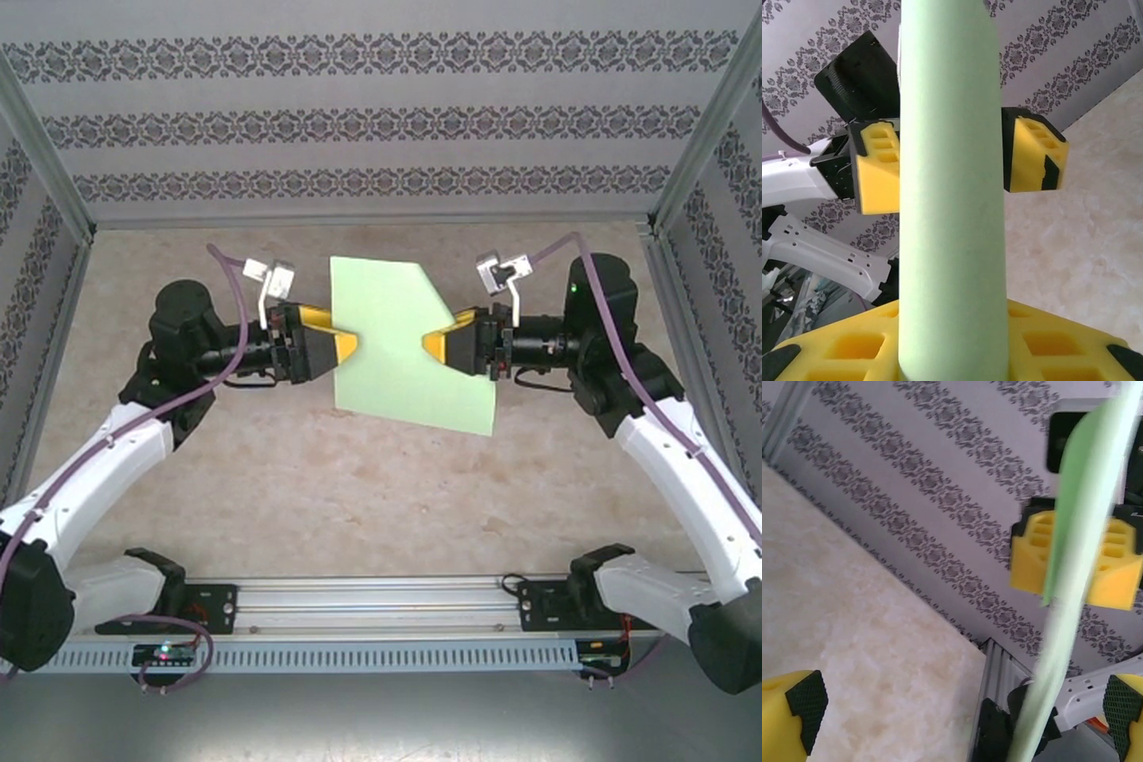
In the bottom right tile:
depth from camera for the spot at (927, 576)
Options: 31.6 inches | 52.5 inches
31.6 inches
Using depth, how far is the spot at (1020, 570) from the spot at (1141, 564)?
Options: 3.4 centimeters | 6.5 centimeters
6.5 centimeters
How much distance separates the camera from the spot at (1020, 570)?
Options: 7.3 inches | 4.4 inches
7.3 inches
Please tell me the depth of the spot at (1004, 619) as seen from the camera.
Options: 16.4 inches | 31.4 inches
31.4 inches
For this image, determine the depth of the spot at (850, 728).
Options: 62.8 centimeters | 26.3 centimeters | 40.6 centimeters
40.6 centimeters
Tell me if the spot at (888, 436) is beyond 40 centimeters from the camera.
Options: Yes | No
Yes
